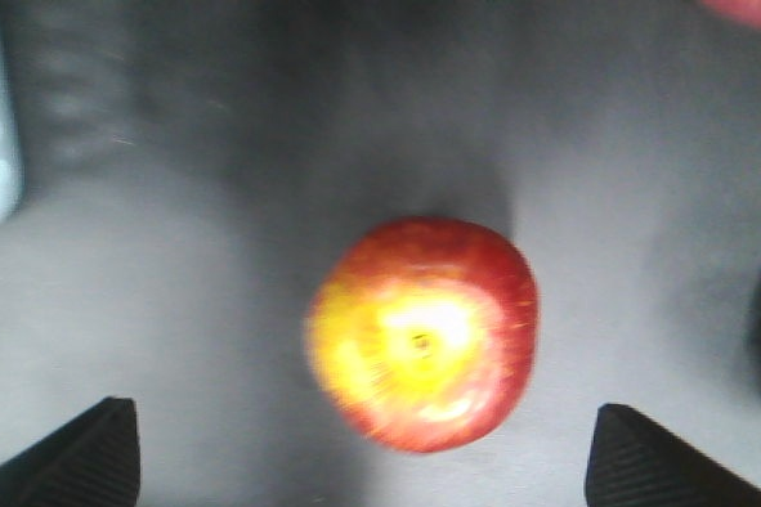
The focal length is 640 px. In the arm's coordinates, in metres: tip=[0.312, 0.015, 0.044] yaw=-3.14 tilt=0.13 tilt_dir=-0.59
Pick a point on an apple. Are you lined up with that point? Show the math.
Apple: at (422, 335)
Going straight down, the gripper lands at: (390, 330)
Offset right in the picture ≈ 0.009 m
Offset up in the picture ≈ -0.001 m
Picture right, in the arm's axes = (cos(yaw), sin(yaw)) = (cos(-3.14), sin(-3.14)) = (-1.000, -0.002)
Picture up, in the arm's axes = (-sin(yaw), cos(yaw)) = (0.002, -1.000)
Move = offset right × picture right + offset up × picture up = 0.009 × (-1.000, -0.002) + (-0.001) × (0.002, -1.000) = (-0.009, 0.001) m
Target = tip + move = (0.312, 0.015) + (-0.009, 0.001) = (0.303, 0.016) m
Length of the move = √((-0.009)² + 0.001²) = 0.009 m
Lined up (within 0.02 m)? 0.009 < 0.02, so yes
